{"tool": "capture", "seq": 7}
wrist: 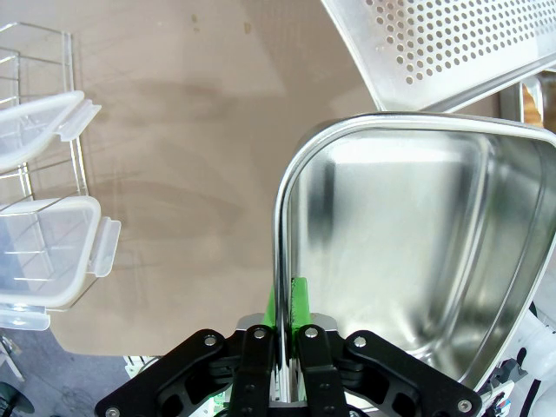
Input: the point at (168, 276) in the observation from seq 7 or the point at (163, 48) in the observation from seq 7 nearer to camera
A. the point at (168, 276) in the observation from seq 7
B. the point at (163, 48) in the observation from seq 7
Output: B
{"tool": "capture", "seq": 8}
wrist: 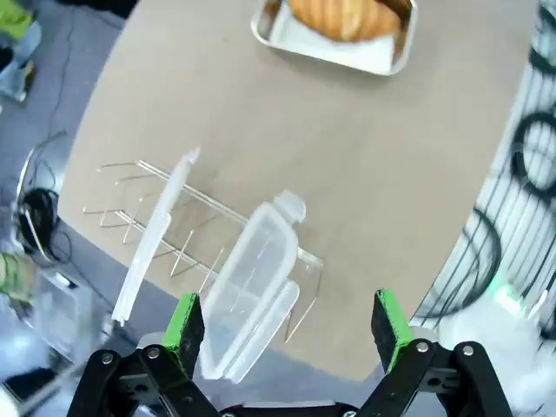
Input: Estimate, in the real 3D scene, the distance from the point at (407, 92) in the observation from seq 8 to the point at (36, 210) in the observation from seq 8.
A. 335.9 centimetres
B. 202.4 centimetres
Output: B
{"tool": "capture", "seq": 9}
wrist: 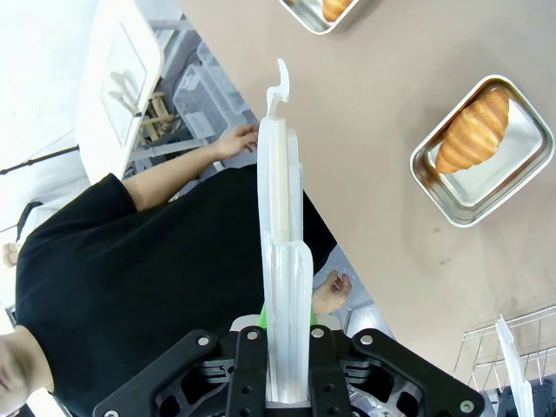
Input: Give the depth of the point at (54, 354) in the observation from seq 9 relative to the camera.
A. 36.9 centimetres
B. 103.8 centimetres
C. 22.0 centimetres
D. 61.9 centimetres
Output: A
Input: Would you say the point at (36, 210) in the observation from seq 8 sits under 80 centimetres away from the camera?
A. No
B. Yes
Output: A
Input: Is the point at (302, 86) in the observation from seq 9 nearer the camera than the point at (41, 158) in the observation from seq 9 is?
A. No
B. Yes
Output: B
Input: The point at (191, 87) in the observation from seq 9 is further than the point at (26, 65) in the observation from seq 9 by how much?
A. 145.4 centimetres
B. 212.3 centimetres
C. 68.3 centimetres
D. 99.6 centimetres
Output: C
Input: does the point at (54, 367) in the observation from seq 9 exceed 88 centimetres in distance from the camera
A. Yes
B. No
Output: B
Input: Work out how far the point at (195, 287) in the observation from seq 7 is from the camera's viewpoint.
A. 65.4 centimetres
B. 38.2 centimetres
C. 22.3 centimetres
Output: B
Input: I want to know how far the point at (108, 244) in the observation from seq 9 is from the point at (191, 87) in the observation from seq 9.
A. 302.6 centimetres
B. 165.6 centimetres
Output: B
